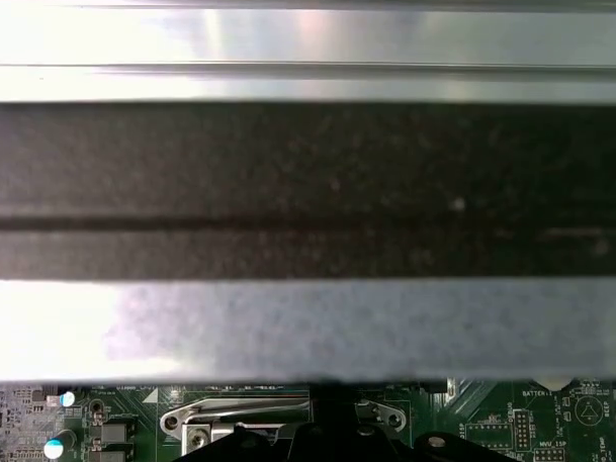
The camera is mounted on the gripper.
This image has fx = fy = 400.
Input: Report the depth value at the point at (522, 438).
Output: It's about 17.0 cm away.
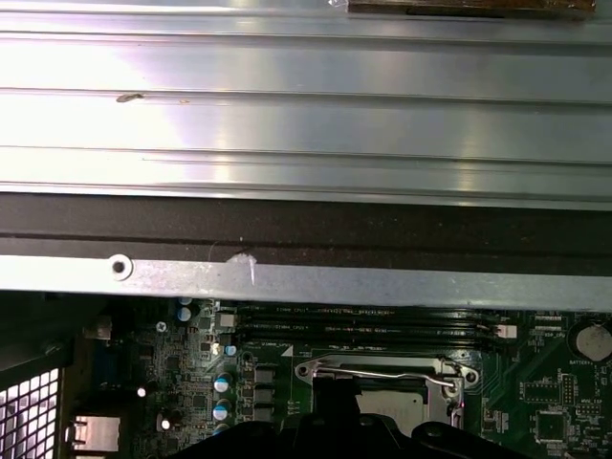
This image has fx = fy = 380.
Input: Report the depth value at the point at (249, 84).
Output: It's about 25.5 cm away.
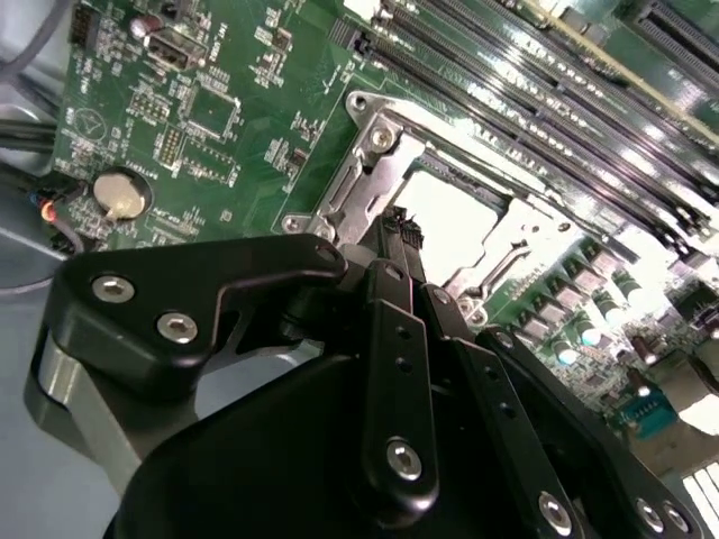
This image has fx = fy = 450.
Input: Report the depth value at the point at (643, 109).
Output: It's about 15.0 cm away.
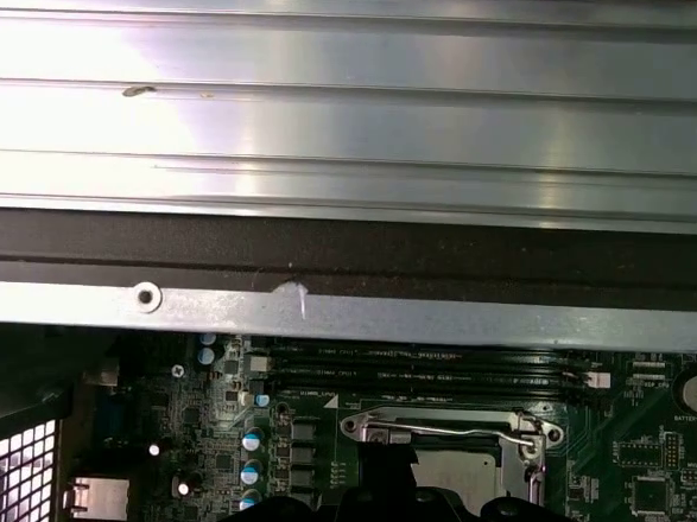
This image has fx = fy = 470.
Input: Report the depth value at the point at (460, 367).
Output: It's about 21.7 cm away.
